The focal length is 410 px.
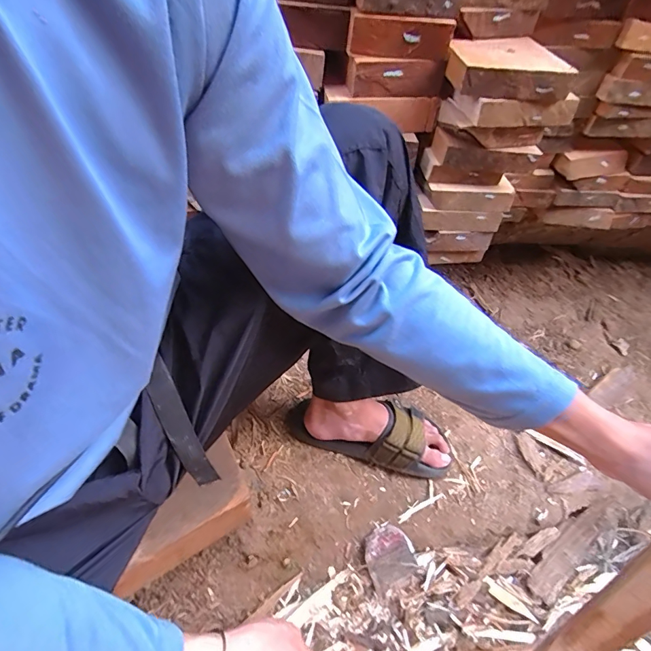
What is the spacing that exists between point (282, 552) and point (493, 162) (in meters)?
0.620

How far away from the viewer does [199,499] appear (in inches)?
20.20

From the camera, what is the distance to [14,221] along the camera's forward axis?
0.189m

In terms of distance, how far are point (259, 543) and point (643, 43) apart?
0.887 meters

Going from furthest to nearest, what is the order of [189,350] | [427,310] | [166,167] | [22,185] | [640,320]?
1. [640,320]
2. [189,350]
3. [427,310]
4. [166,167]
5. [22,185]

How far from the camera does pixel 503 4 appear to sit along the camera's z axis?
507 millimetres

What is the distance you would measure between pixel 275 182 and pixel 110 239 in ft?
0.351

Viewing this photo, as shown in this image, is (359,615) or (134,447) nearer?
(134,447)

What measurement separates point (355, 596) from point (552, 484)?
1.182ft

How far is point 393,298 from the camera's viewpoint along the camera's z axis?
1.125 feet

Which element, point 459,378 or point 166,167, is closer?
point 166,167

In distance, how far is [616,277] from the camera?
0.991 m

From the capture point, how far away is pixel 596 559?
2.137ft

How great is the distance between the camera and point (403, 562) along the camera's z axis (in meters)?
0.613

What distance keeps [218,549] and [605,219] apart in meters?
0.866

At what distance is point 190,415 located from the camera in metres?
0.394

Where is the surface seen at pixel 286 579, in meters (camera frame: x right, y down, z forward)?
(-0.058, 0.378, 0.610)

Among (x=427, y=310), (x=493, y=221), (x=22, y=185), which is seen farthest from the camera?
(x=493, y=221)

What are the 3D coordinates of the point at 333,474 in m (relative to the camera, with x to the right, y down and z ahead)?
(0.012, 0.238, 0.655)

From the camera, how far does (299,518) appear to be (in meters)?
0.612

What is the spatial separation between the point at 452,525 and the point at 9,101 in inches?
27.45

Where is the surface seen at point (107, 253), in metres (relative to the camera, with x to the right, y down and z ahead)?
(-0.124, -0.041, 0.233)
